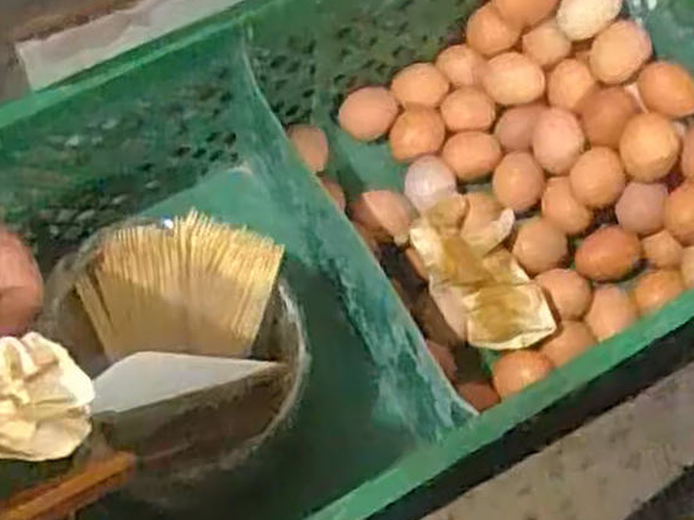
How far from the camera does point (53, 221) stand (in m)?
0.721

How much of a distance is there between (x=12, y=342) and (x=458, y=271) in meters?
0.411

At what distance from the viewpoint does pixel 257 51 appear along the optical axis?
697 millimetres

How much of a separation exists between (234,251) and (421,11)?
273mm

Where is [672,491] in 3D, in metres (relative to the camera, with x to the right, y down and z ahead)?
(0.171, 0.121, 0.530)

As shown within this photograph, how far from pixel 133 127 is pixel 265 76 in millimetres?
110

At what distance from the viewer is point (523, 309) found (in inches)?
27.56

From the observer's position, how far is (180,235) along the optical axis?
0.645m

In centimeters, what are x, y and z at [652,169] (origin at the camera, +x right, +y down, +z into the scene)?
(22.8, -6.9, 73.7)

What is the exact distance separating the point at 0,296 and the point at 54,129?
26.2cm

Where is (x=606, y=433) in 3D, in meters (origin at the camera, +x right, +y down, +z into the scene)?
(0.143, 0.096, 0.554)

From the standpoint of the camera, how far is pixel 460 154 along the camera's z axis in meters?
0.822

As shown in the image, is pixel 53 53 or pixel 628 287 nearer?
pixel 53 53

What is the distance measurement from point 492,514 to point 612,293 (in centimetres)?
28.7

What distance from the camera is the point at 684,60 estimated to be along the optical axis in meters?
0.757

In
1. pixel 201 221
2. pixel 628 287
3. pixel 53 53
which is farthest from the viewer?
pixel 628 287

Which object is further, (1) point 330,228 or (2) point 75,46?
(1) point 330,228

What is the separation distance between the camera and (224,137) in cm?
75.8

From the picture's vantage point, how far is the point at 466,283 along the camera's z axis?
0.711 metres

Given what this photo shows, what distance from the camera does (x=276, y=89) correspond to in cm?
75.4

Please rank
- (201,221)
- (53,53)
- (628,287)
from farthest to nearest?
(628,287)
(201,221)
(53,53)

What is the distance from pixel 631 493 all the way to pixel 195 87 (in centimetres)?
38.9
